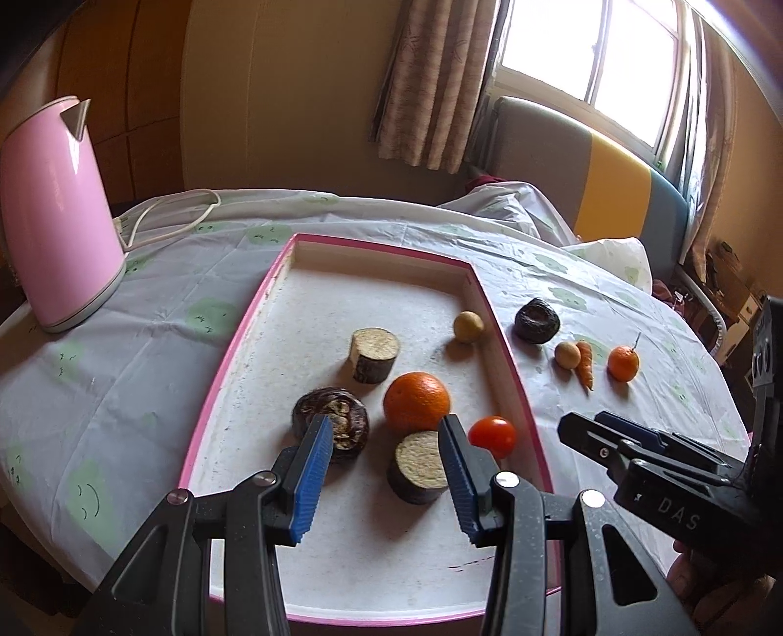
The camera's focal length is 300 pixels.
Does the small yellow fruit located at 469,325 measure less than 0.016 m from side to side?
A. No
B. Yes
A

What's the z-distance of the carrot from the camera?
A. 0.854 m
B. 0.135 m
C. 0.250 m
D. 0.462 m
C

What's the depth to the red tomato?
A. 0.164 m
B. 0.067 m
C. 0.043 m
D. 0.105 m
A

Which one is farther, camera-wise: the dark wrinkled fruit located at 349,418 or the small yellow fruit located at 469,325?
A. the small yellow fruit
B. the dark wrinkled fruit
A

